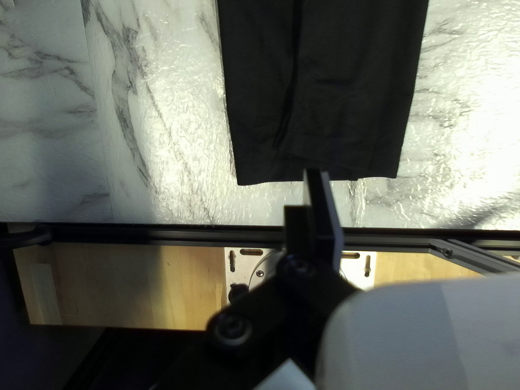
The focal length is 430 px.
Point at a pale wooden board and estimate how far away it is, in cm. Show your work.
Position in the image: (137, 286)
Edge pixels: (21, 283), (224, 289)
Size in pixels = sqrt((224 - 21)**2 + (289 - 283)**2) = 203 px
Real size ~ 28.0 cm
Distance = focal length * real size / size in pixels = 430 * 28.0 / 203 = 59.3 cm
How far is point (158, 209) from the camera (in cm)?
52.4
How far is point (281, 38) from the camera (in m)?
0.441
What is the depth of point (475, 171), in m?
0.476
